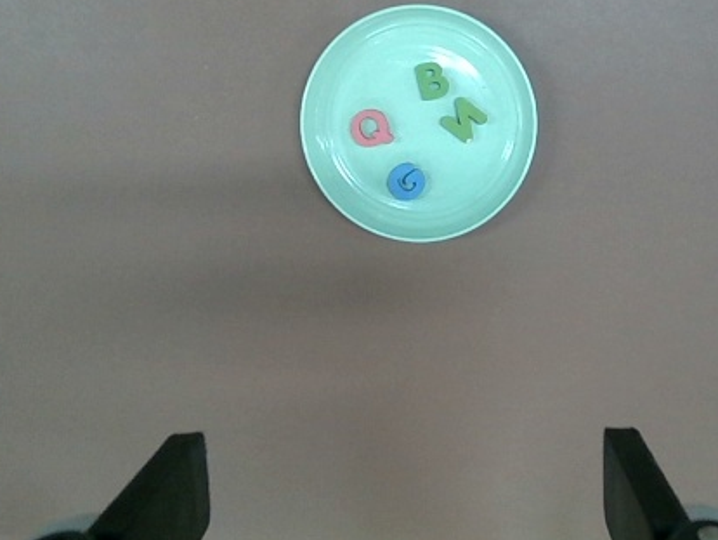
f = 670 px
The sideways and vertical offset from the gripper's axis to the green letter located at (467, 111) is 3.0 centimetres right and 8.4 centimetres up.
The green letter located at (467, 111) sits 43.3 centimetres from the gripper's fingertips.
